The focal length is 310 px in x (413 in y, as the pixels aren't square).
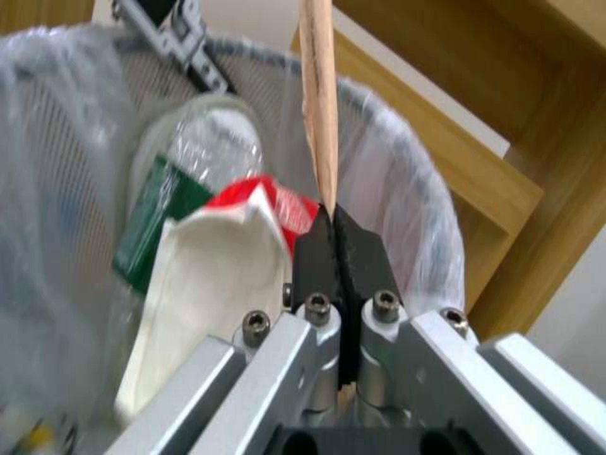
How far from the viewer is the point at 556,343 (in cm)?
142.5

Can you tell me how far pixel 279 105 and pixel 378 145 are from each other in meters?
0.08

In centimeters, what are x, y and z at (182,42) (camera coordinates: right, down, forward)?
(-7.8, -8.7, 19.5)

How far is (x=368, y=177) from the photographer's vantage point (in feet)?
0.67

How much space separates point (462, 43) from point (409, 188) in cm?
81.0

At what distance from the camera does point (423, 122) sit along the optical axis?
59.1 centimetres

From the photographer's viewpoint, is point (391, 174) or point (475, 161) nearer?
point (391, 174)

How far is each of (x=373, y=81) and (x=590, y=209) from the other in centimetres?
42.8

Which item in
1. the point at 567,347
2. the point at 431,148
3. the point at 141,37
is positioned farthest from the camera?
the point at 567,347

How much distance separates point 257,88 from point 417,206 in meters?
0.13

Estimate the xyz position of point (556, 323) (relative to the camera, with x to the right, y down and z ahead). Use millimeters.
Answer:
(1162, 344, 1402)

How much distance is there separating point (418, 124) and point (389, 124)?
0.44 m

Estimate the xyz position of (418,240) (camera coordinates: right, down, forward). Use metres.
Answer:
(0.058, 0.006, 0.156)

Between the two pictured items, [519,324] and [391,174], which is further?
[519,324]

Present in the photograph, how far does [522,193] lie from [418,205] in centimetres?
58.9

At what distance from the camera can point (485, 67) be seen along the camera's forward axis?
818 millimetres

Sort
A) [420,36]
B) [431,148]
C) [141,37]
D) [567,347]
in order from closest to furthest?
1. [141,37]
2. [431,148]
3. [420,36]
4. [567,347]

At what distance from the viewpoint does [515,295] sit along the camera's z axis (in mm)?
647

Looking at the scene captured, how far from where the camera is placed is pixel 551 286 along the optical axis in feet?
1.94

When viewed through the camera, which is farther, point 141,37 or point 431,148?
point 431,148

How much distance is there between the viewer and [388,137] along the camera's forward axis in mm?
194

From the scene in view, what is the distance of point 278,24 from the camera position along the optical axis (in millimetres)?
1091

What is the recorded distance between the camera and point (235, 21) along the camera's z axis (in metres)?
1.10
